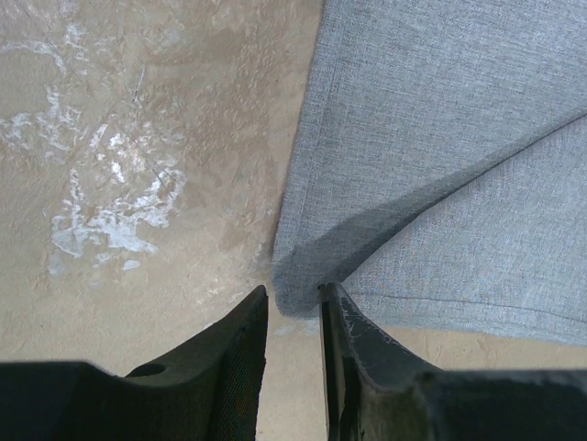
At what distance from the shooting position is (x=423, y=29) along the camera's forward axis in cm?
18.4

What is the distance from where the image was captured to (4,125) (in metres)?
0.17

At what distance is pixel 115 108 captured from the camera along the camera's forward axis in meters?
0.17

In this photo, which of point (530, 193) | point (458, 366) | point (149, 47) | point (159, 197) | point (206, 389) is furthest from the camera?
point (458, 366)

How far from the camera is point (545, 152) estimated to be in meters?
0.21

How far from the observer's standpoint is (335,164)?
0.20 metres

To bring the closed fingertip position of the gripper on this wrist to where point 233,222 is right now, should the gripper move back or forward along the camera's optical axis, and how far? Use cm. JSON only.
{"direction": "forward", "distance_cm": 5.2}

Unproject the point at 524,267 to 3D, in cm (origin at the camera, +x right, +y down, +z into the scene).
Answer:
(14.3, 2.9, 23.3)

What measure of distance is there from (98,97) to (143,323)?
113mm

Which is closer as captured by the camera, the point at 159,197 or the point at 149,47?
the point at 149,47

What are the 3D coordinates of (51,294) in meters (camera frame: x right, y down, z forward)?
(-0.116, 0.036, 0.197)

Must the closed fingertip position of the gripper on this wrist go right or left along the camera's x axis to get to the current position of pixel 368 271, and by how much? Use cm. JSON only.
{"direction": "right", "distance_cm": 3.8}

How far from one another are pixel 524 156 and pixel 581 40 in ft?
0.22

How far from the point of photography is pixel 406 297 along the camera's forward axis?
0.22m

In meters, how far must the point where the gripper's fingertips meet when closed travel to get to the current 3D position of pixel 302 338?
0.09

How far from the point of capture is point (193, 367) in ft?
0.24

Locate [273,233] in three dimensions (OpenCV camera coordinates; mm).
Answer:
(-10, 7, 206)

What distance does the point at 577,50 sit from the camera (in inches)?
7.86

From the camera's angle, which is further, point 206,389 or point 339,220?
point 339,220

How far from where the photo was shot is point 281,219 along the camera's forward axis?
0.20 meters

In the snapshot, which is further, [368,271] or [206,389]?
[368,271]

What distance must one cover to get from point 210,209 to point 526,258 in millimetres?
189

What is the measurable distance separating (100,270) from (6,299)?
44mm

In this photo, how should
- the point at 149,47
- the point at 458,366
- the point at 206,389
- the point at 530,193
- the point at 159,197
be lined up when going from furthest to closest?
the point at 458,366
the point at 530,193
the point at 159,197
the point at 149,47
the point at 206,389

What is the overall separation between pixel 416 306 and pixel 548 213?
0.10m

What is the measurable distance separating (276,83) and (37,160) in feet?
0.36

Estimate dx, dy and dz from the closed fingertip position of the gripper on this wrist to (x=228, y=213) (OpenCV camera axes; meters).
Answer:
(-0.034, -0.030, 0.051)
